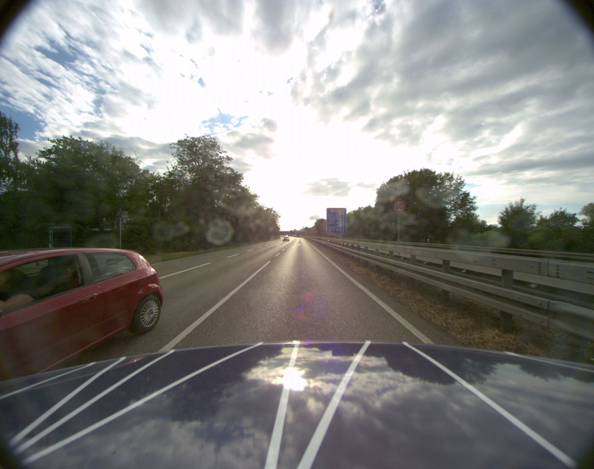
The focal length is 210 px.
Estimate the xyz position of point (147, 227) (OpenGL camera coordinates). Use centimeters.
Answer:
(-1410, 90, -1946)

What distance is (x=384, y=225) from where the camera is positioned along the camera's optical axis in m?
43.7

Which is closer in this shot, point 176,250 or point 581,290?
point 581,290

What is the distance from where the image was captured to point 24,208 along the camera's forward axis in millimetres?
21584

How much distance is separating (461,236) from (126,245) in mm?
40869

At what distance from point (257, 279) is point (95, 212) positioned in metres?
30.3

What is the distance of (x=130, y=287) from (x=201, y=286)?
4220 millimetres

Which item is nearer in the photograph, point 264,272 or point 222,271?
point 264,272

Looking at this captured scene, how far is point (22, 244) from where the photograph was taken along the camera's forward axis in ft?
69.0

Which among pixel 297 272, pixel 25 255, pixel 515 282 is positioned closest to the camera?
pixel 515 282

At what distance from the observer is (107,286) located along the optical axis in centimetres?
297

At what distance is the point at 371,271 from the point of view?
9.25 metres

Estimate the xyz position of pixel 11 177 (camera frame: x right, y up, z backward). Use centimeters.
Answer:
(-2641, 543, -1920)

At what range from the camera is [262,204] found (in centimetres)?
6112

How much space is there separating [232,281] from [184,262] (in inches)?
328

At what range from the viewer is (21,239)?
21.0 metres

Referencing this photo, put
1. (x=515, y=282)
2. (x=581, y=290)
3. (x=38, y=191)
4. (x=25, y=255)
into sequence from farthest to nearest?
1. (x=38, y=191)
2. (x=25, y=255)
3. (x=515, y=282)
4. (x=581, y=290)

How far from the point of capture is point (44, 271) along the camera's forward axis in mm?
2302

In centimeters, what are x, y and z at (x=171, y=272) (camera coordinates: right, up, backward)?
(-625, -176, -1029)

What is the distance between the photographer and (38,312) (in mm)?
2334

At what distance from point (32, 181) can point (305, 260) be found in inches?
1131

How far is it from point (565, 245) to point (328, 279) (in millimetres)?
30273

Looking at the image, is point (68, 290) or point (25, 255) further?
point (25, 255)
